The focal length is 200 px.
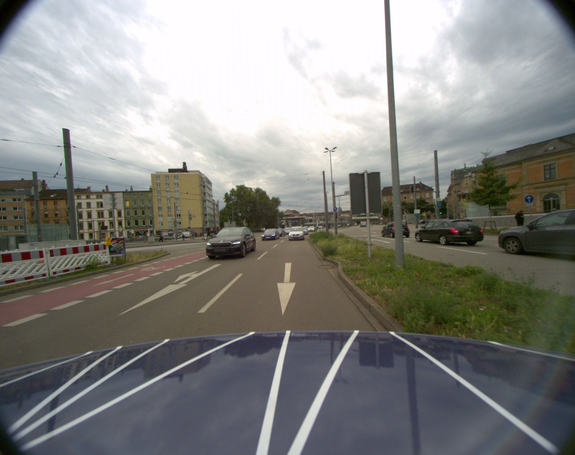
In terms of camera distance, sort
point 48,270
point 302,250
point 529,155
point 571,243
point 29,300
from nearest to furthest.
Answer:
point 29,300 < point 571,243 < point 48,270 < point 302,250 < point 529,155

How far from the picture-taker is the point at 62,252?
8.16m

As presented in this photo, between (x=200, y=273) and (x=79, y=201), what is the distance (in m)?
88.7

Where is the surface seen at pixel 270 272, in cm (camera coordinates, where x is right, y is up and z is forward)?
(-67, -155, 739)

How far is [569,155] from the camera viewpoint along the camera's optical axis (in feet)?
102

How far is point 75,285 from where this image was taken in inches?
263

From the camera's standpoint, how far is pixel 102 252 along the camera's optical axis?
8600mm

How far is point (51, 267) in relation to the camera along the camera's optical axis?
7.78 metres

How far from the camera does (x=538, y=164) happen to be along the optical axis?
34.1m

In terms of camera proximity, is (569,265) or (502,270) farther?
(569,265)

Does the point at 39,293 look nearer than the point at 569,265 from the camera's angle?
Yes

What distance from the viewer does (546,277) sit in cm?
525

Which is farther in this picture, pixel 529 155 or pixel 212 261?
pixel 529 155

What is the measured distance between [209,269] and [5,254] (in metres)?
10.9

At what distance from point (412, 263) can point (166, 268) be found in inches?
391

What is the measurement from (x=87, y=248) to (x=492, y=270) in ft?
50.8

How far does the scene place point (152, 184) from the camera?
69608mm

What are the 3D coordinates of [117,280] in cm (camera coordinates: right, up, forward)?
(-601, -178, 708)

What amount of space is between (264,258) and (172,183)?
75155 mm

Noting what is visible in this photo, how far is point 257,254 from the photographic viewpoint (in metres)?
12.4

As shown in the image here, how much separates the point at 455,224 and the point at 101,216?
90895mm

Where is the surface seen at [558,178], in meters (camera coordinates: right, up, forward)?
(43.20, 8.25, 32.32)

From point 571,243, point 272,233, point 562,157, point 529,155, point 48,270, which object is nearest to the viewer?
point 571,243
